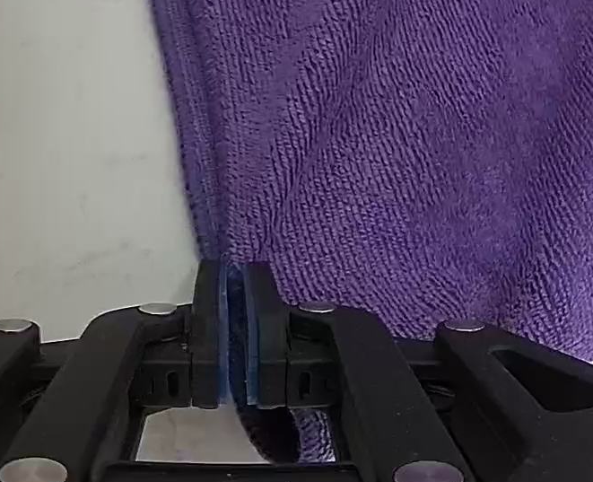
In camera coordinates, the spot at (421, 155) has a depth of 7 inches.
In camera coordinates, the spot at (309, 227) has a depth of 7 inches.
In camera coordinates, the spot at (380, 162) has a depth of 7 inches.
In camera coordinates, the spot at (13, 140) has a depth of 7 inches.
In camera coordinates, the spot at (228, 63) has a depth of 7 inches.
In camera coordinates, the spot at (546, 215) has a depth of 7 inches.
